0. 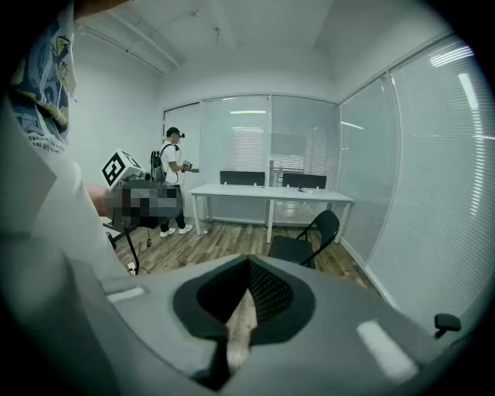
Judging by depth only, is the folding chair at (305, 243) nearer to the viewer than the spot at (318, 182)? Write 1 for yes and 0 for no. 1
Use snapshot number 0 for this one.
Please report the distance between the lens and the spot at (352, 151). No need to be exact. 1.3 m
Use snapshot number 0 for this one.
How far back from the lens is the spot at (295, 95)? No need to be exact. 1.5 m
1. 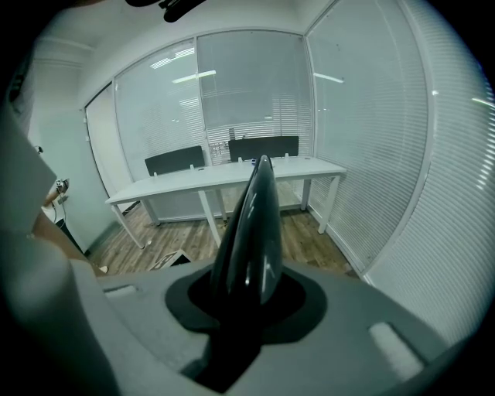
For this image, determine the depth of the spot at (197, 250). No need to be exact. 1.2 m
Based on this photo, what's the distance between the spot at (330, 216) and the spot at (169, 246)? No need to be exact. 1.9 m
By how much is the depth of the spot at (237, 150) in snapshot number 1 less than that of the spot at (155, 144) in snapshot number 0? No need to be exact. 0.8 m
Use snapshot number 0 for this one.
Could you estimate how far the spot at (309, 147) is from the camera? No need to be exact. 1.8 m
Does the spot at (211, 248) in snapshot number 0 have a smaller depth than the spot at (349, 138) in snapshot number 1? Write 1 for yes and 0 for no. 0
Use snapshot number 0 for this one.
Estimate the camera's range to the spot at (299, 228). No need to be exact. 2.1 m
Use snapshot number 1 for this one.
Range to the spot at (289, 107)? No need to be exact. 1.1 m
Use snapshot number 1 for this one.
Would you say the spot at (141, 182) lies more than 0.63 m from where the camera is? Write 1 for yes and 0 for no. 1
